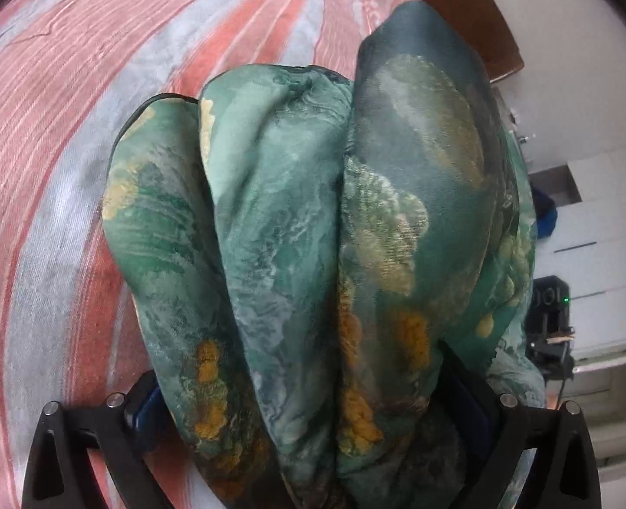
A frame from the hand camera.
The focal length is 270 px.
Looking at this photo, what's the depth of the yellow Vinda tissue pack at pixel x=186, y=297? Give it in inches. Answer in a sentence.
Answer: I'd need a view that shows the yellow Vinda tissue pack, and this one doesn't.
Find the green printed garment. Give the pixel, then the depth in inches.
Answer: x=313, y=262, 2.6 in
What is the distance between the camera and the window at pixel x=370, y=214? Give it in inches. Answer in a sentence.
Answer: There isn't a window in this view.
For this photo, is the spot at pixel x=225, y=405 or the spot at pixel x=217, y=62 closer to the camera? Answer in a sentence.
Answer: Weighing the spot at pixel x=225, y=405 against the spot at pixel x=217, y=62 for camera distance, the nearer is the spot at pixel x=225, y=405.
